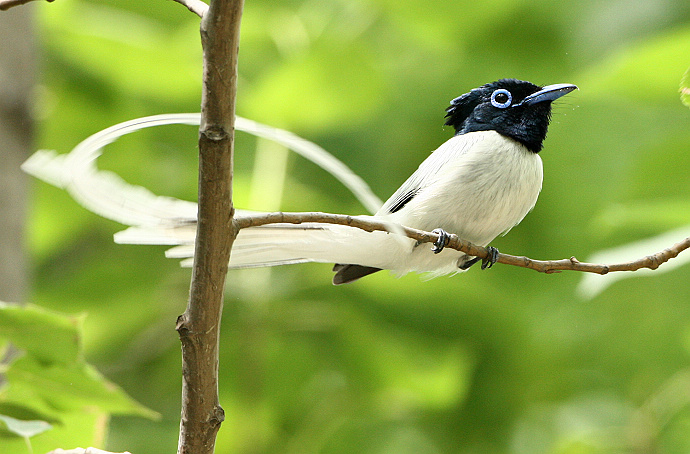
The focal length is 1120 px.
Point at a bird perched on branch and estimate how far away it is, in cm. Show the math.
Position in the image: (427, 199)
Edge pixels: (27, 171), (539, 175)
Span in the image = sqrt((539 - 27)^2 + (175 - 171)^2) = 512 px
Real span ≈ 18.5 cm
Depth = focal length * real span / span in the image = 1120 * 18.5 / 512 = 40.5 cm
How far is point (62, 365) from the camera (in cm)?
44.4
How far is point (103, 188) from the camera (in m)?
0.320
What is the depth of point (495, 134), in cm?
39.5
